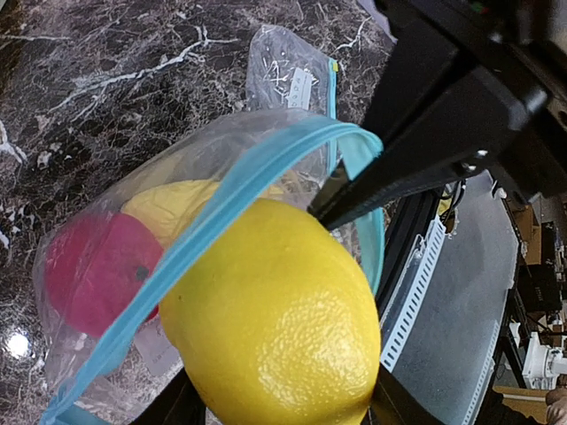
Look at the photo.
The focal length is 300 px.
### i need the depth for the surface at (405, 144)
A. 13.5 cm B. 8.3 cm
B. 8.3 cm

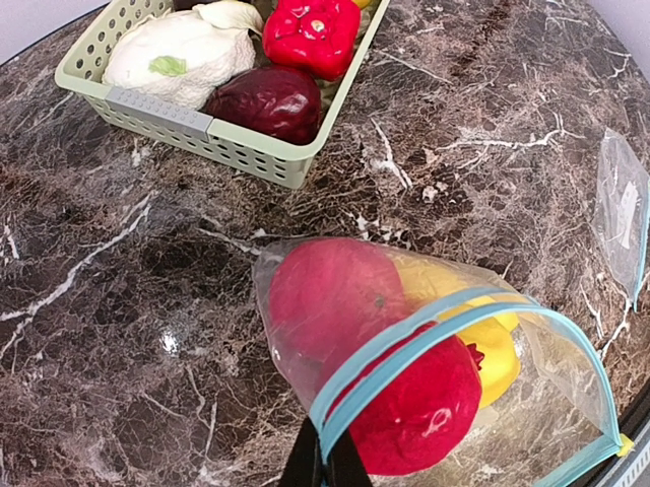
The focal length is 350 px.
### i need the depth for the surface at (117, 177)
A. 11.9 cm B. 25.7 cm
B. 25.7 cm

